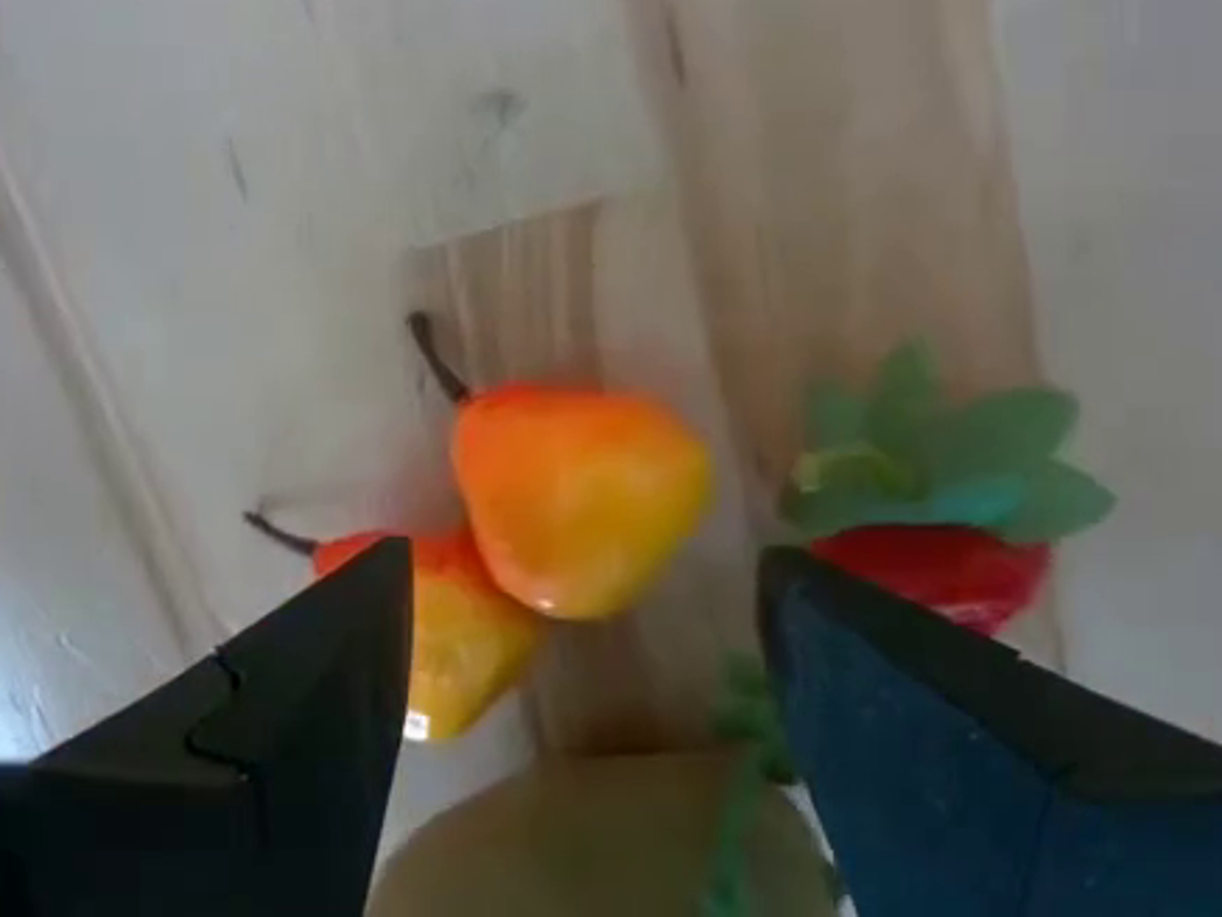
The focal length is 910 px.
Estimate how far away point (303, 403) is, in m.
0.141
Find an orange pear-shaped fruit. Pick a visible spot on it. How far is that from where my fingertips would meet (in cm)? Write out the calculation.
Where the fingertips would meet: pixel (589, 581), depth ≈ 11.0 cm
Orange pear-shaped fruit: pixel (583, 459), depth ≈ 11.1 cm
Ahead = object depth − fingertip depth = 11.1 − 11.0 = 0.1 cm
Right of the fingertips ≈ -0.1 cm
Down from the fingertips ≈ -1.4 cm
Straight-line distance = √(ahead² + right² + down²) = √(0.1² + (-0.1)² + (-1.4)²) = 1.4 cm
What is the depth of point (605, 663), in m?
0.147
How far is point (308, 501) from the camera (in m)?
0.146
